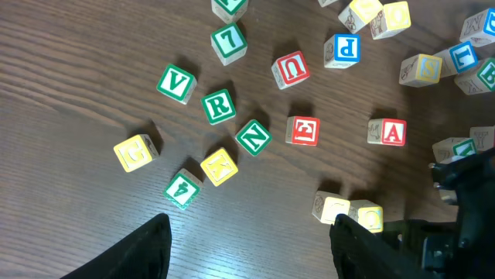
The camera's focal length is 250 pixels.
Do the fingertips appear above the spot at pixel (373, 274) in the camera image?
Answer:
Yes.
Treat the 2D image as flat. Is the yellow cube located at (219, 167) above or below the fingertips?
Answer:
The yellow cube located at (219, 167) appears above the fingertips in the 2D image.
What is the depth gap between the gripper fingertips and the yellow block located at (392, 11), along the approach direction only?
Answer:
The yellow block located at (392, 11) is 0.247 meters ahead.
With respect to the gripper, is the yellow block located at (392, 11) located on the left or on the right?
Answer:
Right, that's it.
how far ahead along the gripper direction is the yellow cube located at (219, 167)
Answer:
0.156 meters.
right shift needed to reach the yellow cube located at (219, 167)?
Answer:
no
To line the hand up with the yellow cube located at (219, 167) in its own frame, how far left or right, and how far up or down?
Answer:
The in-plane displacement from the gripper axis to the yellow cube located at (219, 167) amounts to 0.031 meters to the left and 0.071 meters down.
